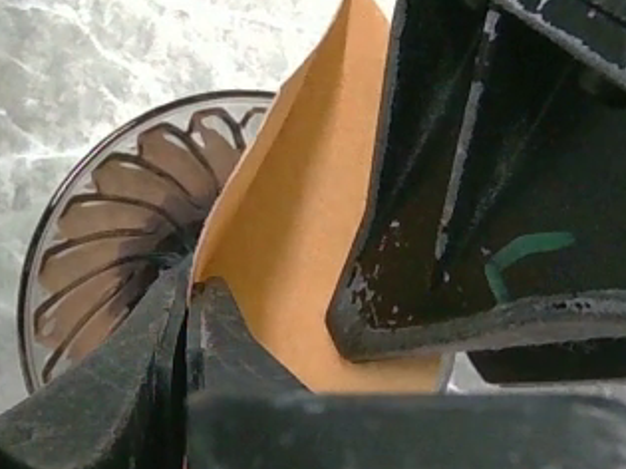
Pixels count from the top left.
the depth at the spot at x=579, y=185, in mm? It's 112 mm away.
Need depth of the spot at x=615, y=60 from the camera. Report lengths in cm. 8.8 cm.
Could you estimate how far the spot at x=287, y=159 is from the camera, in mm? Roughly 163 mm.
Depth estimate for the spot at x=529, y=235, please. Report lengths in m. Depth: 0.118 m.
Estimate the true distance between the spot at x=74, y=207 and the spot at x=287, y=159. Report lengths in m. It comes to 0.056 m.
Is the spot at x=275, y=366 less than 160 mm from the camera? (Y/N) Y
